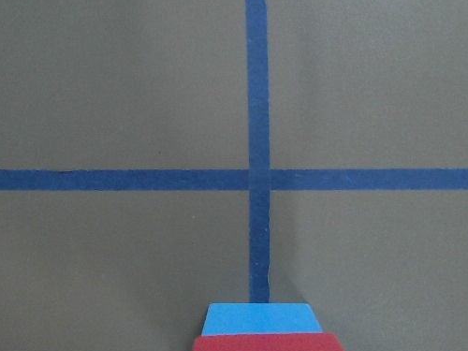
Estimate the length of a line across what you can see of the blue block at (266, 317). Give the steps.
Physical size ≈ 4.8 cm
Opposite edges: (206, 319), (314, 317)
Size in pixels = sqrt((314 - 206)^2 + (319 - 317)^2) = 108 px
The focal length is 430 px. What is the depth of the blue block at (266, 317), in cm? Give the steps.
Depth = focal length * physical size / size in pixels = 430 * 4.8 / 108 = 19.1 cm
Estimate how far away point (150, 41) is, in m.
0.207
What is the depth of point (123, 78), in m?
0.208
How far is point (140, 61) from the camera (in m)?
0.208
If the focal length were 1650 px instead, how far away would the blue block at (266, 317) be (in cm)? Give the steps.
Depth = focal length * physical size / size in pixels = 1650 * 4.8 / 108 = 73.3 cm
